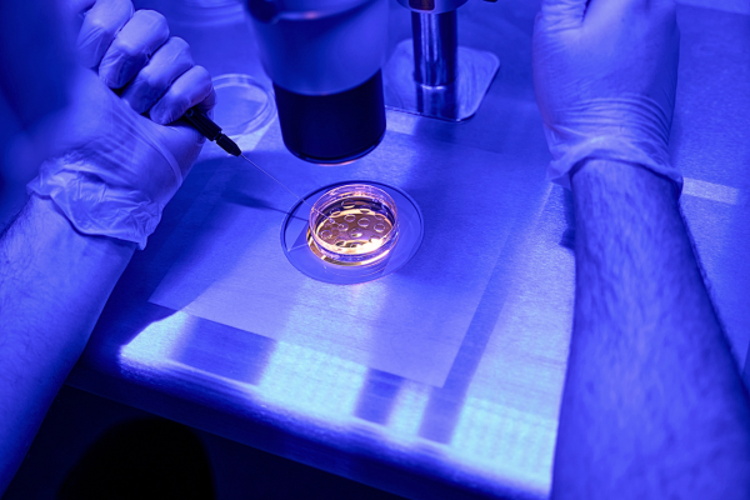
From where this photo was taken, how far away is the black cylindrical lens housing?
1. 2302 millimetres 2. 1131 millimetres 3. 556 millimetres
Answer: 3. 556 millimetres
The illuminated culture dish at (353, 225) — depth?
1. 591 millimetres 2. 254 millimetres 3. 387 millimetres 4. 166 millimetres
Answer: 1. 591 millimetres
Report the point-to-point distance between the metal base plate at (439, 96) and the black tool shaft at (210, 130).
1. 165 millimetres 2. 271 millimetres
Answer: 1. 165 millimetres
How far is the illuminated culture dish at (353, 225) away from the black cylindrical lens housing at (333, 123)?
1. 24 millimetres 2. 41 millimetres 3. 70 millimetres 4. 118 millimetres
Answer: 3. 70 millimetres
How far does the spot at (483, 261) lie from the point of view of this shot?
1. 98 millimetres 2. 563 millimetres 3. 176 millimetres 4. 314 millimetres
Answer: 2. 563 millimetres
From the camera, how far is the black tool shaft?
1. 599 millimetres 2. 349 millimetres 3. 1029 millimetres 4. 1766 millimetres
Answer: 1. 599 millimetres
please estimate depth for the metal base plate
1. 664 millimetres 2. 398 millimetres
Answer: 1. 664 millimetres
